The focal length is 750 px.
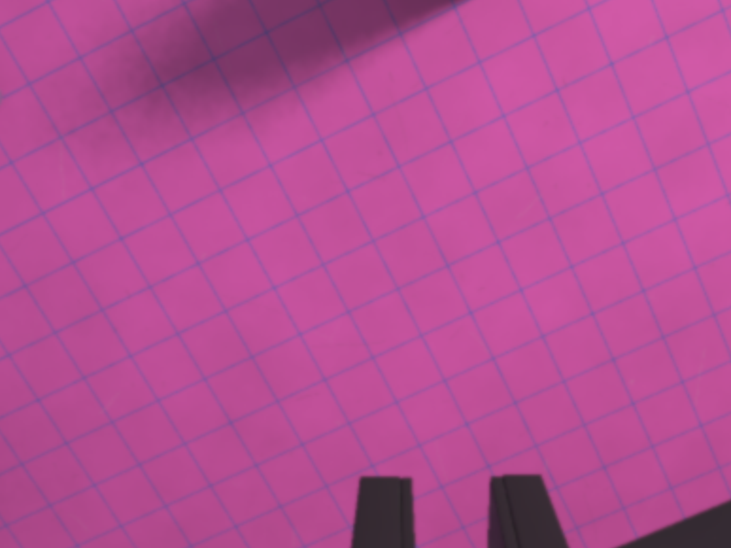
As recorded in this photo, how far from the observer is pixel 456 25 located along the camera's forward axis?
1.170ft

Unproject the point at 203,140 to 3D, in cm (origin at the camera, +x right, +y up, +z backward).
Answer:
(-8.1, 6.8, -37.9)

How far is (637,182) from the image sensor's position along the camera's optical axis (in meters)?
0.375

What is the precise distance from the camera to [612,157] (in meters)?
0.372

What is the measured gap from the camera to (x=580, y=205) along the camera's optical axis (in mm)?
380

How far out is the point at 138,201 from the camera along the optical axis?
1.278 feet

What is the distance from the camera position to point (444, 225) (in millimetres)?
387

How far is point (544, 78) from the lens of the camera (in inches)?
14.26

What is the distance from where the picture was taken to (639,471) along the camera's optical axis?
42.4cm

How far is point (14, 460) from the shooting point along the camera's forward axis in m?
0.437
